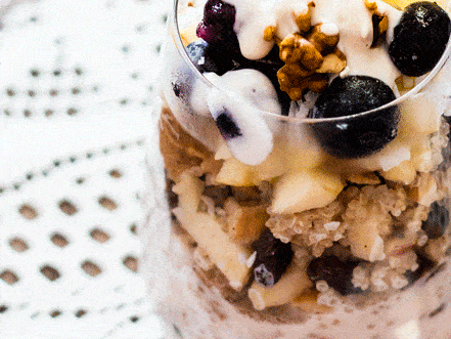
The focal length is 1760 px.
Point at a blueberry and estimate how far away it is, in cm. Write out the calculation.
Position in the image: (359, 126)
Edges: (323, 149), (388, 85)
Apparent size = √((388 − 323)² + (149 − 85)²) = 91 px
True size ≈ 1.7 cm
Depth = focal length × true size ÷ apparent size = 1760 × 1.7 ÷ 91 = 32.9 cm
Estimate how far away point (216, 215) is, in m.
0.36
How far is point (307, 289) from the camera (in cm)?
35.6
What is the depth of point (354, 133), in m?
0.34
